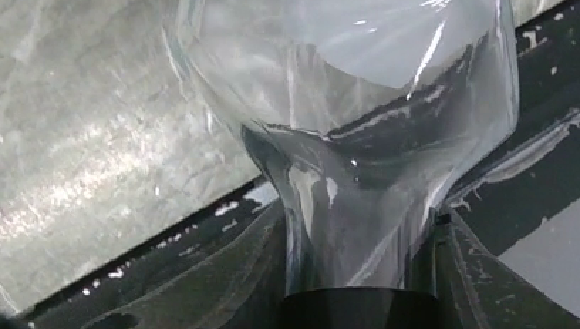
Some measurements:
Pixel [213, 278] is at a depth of 97 millimeters.
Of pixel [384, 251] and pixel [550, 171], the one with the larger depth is pixel [550, 171].
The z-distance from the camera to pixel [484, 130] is 121 millimeters.
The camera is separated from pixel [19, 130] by 257 millimeters.
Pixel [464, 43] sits 113 millimeters from the camera.
